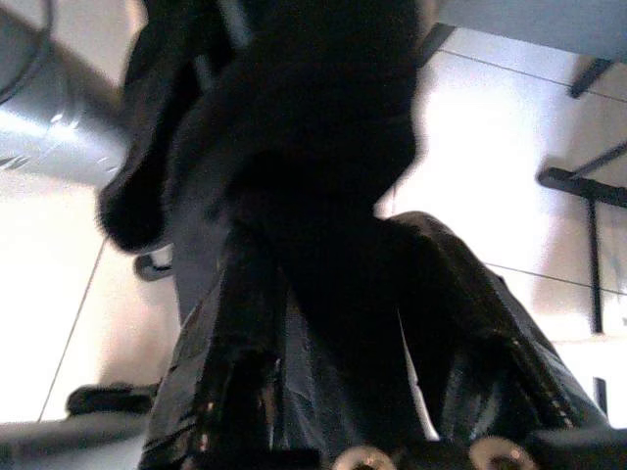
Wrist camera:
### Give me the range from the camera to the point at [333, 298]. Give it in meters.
0.076 m

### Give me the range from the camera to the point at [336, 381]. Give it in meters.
0.076 m

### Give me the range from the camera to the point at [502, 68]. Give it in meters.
0.900 m

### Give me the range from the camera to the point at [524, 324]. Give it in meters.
0.063 m

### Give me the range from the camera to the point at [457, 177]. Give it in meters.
0.807 m

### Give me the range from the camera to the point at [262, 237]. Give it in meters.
0.079 m

